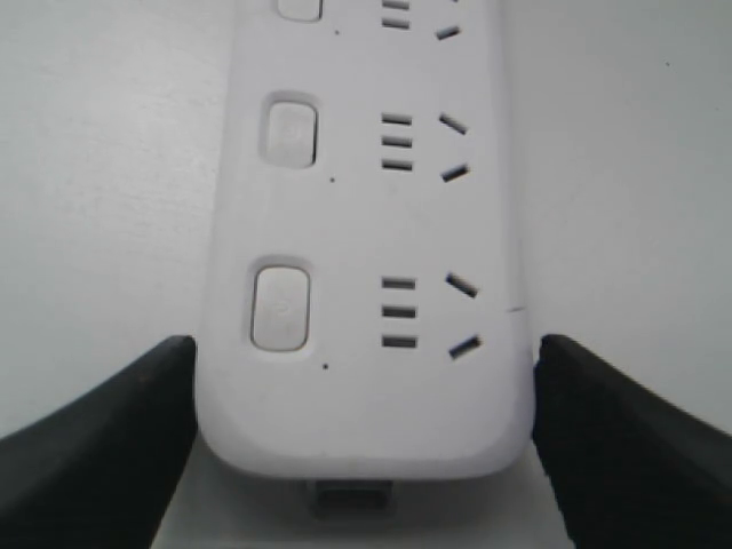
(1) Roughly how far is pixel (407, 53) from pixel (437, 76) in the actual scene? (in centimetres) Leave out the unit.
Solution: 1.0
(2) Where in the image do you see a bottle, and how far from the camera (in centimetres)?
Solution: no bottle in this image
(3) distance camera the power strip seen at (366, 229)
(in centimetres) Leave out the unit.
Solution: 12.5
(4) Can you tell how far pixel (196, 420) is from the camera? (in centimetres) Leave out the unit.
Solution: 8.1
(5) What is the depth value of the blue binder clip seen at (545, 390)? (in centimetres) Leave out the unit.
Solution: not in view
